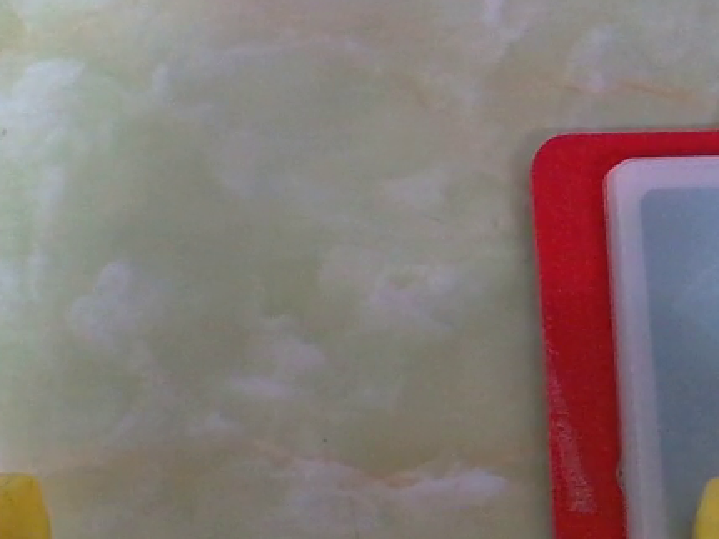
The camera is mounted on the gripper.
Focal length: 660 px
Find the distance between the surface at <87, 312> and the surface at <182, 184>. In centimetres, please. Answer in JSON.
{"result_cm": 2.7}
How far does the surface at <302, 32> lie from the point of view of this shot? In centimetres, please. Answer in JSON.
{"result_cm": 11.5}
If you stretched a string from the surface at <447, 518> straight to the surface at <673, 463>, how long would it be? In centimetres, please. Answer in JSON.
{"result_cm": 3.7}
distance from camera to the surface at <87, 312>? In centimetres, please. Answer in JSON.
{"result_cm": 10.9}
In the actual world, the surface at <704, 266> is how far from the surface at <182, 77>? In centimetres, please. Answer in JSON.
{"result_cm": 9.3}
